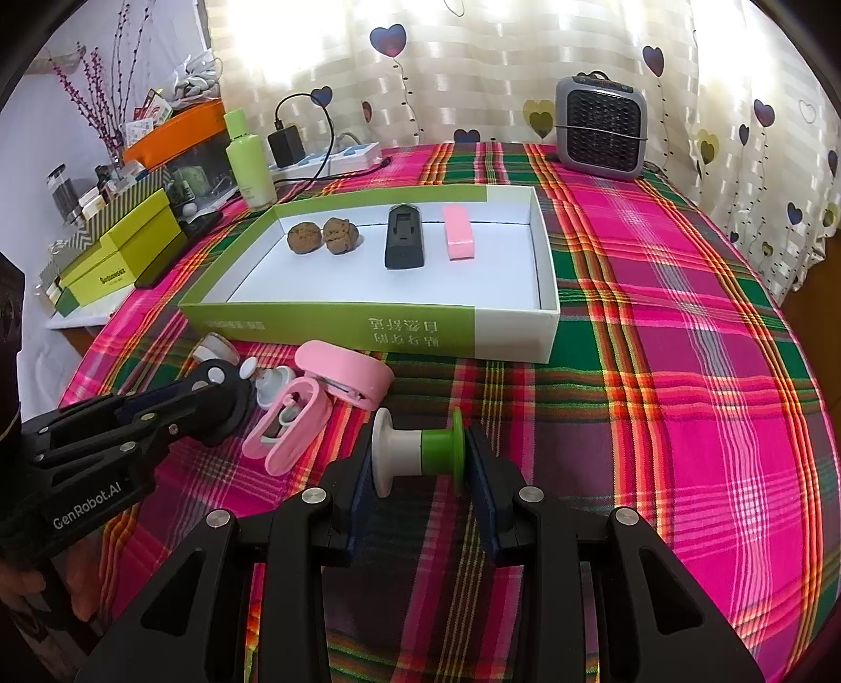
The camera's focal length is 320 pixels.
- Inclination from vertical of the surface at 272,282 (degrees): 88
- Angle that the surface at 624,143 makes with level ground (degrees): 84
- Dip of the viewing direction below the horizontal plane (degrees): 47
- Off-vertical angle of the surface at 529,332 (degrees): 1
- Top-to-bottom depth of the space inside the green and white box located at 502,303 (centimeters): 3.4
